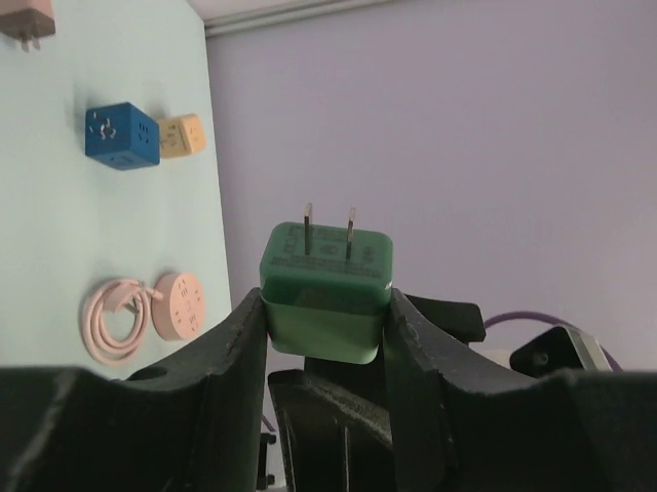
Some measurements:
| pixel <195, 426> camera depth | 66 mm. |
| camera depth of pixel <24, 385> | 35 mm. |
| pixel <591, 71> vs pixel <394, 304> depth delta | 628 mm. |
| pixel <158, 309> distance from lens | 556 mm. |
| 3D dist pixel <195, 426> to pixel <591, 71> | 932 mm. |
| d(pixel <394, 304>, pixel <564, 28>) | 879 mm. |
